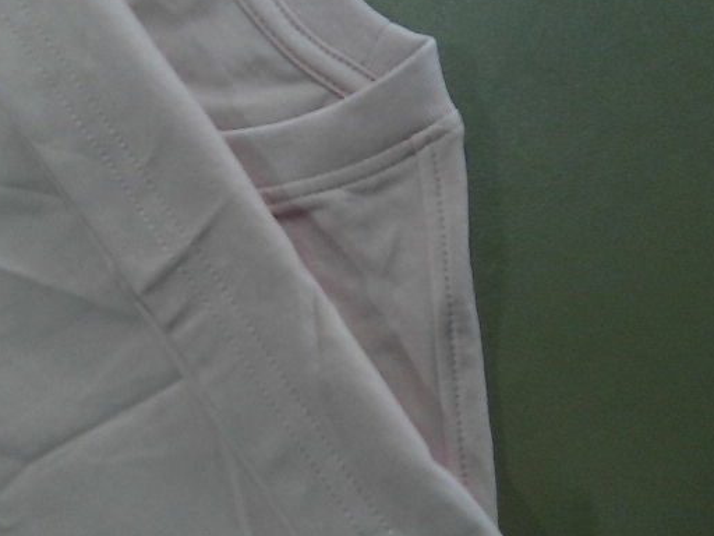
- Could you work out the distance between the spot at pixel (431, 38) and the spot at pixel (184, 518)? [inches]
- Roughly 5.4 inches.
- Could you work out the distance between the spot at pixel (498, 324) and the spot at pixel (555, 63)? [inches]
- Roughly 2.7 inches.
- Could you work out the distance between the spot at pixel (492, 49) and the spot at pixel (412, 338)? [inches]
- Roughly 3.0 inches.
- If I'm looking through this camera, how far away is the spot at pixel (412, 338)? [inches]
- Roughly 6.4 inches.
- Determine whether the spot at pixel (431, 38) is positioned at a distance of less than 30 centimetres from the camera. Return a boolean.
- True
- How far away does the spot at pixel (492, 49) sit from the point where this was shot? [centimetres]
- Roughly 16.4 centimetres.
